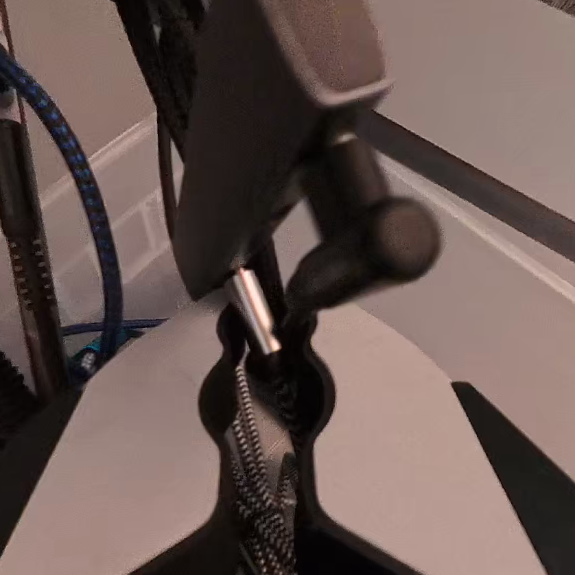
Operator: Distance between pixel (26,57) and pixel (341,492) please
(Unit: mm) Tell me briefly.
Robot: Somewhere around 342 mm.
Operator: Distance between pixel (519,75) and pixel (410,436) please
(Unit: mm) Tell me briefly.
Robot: Somewhere around 331 mm.
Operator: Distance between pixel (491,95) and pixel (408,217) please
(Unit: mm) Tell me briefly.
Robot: Somewhere around 322 mm.
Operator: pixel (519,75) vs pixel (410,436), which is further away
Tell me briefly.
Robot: Pixel (519,75) lies farther out.
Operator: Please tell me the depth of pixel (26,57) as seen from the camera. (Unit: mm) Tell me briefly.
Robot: It's 330 mm away.
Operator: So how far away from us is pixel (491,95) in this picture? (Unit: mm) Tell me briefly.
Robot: Depth: 343 mm.
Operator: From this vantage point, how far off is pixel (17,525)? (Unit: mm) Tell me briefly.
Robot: Around 69 mm.
